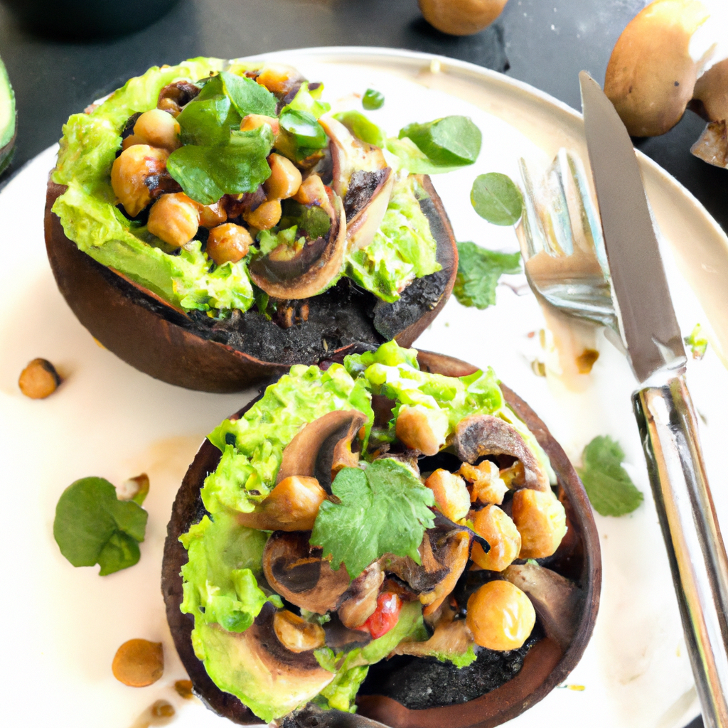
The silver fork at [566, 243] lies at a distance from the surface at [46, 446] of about fourteen centimetres.
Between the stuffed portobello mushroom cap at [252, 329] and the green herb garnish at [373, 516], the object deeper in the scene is the stuffed portobello mushroom cap.
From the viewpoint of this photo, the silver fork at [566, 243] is twenty-eight centimetres away.
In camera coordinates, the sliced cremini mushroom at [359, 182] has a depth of twenty-three centimetres.
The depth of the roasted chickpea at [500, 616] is twenty centimetres.
